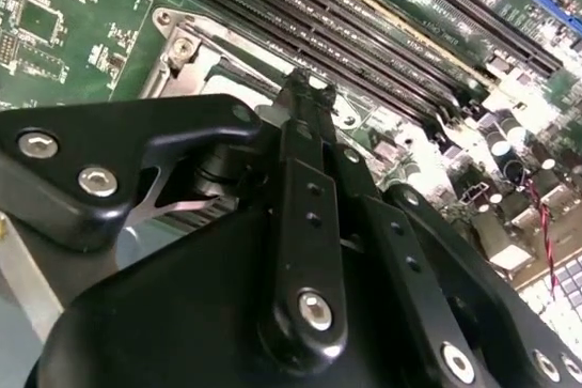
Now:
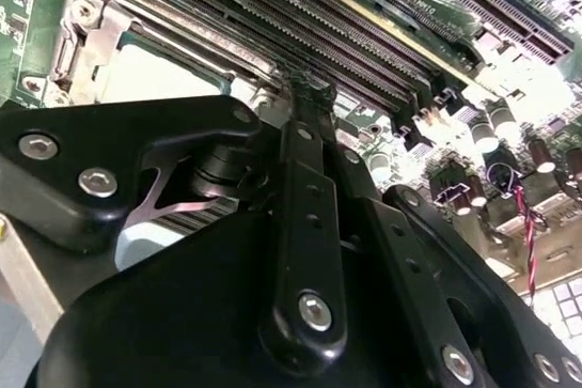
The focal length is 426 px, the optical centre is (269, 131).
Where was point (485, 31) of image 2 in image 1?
[495, 56]
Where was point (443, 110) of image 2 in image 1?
[469, 118]
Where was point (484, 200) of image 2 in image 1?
[500, 197]
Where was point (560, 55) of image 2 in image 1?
[553, 71]
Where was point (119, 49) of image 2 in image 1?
[206, 80]
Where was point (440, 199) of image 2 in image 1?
[464, 198]
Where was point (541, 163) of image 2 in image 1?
[544, 160]
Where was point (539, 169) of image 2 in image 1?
[543, 166]
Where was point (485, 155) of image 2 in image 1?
[499, 157]
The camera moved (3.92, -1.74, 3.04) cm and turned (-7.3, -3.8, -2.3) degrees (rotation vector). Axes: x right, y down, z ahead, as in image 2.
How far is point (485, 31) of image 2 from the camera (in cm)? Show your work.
Match in image 1: (495, 56)
Lens distortion: small
Without the rotation = (495, 56) rotated by (7.3, 3.8, 2.3) degrees = (545, 5)
Parallax in x = 545 − 485 = 60 px
Pixels from centre = 545 − 269 = 276 px
Depth = (focal length × move right − pixels from centre × move ahead) / parallax = (426 × 3.92 − 276 × 3.04) / 60 = (1669.92 − 839.04) / 60 = 830.88 / 60 = 13.8 cm
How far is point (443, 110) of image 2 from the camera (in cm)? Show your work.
Match in image 1: (469, 118)
Lens distortion: small
Without the rotation = (469, 118) rotated by (7.3, 3.8, 2.3) degrees = (509, 71)
Parallax in x = 509 − 443 = 66 px
Pixels from centre = 509 − 269 = 240 px
Depth = (focal length × move right − pixels from centre × move ahead) / parallax = (426 × 3.92 − 240 × 3.04) / 66 = (1669.92 − 729.6) / 66 = 940.32 / 66 = 14.2 cm
